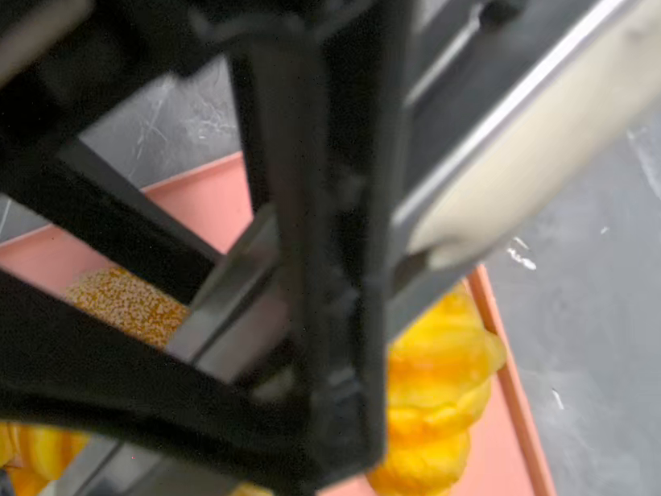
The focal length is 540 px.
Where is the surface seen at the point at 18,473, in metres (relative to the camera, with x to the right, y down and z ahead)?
(-0.204, 0.144, 0.329)

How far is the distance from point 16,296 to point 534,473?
253 mm

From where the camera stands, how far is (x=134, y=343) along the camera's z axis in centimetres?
5.8

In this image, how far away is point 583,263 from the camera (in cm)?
26.7

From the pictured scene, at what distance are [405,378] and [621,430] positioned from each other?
0.087m

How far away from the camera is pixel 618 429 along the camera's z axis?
0.266 metres

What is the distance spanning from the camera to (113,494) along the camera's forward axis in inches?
3.08

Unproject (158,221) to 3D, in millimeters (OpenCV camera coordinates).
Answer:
(-29, -4, 88)

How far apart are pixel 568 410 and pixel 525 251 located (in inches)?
2.39

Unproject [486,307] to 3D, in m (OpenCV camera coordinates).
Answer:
(0.060, 0.022, 0.264)

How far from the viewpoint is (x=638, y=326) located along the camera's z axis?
263 mm

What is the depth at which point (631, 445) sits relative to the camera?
26.5 cm

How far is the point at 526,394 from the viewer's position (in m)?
0.273

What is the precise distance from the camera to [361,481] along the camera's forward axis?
289 mm

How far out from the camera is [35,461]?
0.957 feet

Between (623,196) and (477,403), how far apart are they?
96mm
